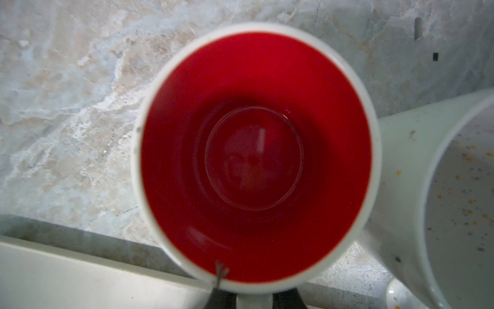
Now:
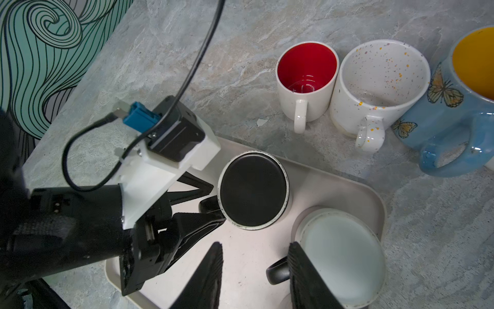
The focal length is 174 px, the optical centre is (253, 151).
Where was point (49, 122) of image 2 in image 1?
out of view
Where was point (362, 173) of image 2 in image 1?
[373, 288]
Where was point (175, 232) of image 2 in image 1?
moved
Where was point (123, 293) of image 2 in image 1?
moved
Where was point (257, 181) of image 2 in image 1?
out of view
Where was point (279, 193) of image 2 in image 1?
out of view
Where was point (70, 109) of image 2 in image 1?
out of view
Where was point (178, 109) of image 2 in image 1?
moved
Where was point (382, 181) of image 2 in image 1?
hidden
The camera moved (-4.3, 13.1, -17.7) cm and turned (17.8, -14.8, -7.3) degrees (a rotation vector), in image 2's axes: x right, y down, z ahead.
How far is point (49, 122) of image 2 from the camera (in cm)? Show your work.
Same point in image 1: out of view, so can't triangulate
Depth by eye ≈ 49.2 cm
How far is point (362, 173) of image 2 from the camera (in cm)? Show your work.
Same point in image 1: (373, 288)
Lens distortion: small, but non-square pixels can throw off triangulation
Depth by eye ≈ 25.6 cm
